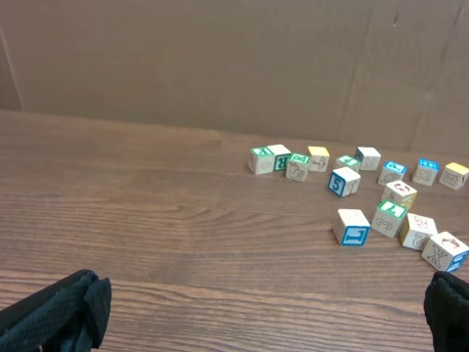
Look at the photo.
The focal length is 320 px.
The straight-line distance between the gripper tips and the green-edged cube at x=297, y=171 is 39.0 cm.
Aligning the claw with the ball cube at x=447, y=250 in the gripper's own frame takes 20.3 cm to the right and 14.5 cm down.
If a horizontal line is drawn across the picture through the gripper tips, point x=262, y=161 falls above it.
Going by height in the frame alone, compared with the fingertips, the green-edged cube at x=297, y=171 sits higher.
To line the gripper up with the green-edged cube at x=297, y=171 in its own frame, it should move 6.3 cm to the right and 13.1 cm down.
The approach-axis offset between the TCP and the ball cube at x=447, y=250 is 19.5 cm.
